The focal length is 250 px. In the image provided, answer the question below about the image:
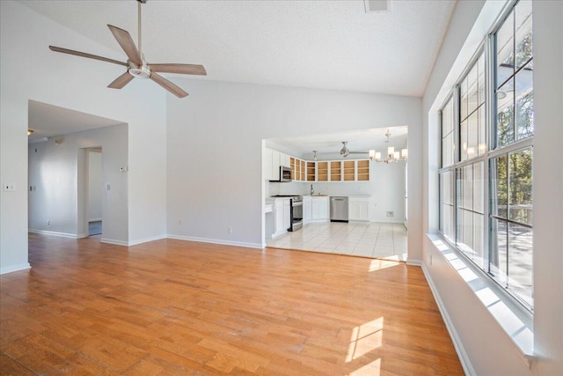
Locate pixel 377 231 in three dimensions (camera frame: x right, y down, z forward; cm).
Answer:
(260, 117, 673)

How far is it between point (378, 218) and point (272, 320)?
703 cm

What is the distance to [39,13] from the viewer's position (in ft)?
12.2

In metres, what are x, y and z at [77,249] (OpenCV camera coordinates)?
(-4.04, 1.22, 4.94)

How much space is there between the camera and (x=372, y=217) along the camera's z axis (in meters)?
8.50

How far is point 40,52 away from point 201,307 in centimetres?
457

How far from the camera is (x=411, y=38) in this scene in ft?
7.72

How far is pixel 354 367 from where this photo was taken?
1688 millimetres

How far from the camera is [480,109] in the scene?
5.90ft

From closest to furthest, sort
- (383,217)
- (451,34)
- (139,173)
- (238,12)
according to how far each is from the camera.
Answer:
(451,34) < (238,12) < (139,173) < (383,217)

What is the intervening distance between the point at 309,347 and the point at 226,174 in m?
4.03

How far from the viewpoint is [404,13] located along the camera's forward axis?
6.68 ft

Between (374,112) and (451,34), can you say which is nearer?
(451,34)

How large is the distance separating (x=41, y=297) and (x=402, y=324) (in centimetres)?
379

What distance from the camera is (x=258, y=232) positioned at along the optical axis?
5059 mm

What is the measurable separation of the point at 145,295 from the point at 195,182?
3188 millimetres

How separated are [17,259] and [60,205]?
10.2 ft

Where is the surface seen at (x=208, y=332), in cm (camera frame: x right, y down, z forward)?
(-62, 122, 210)

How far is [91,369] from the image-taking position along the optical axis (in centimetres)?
168

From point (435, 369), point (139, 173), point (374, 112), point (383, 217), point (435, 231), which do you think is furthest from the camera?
point (383, 217)

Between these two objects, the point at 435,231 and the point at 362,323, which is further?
the point at 435,231

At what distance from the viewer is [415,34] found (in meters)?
2.29
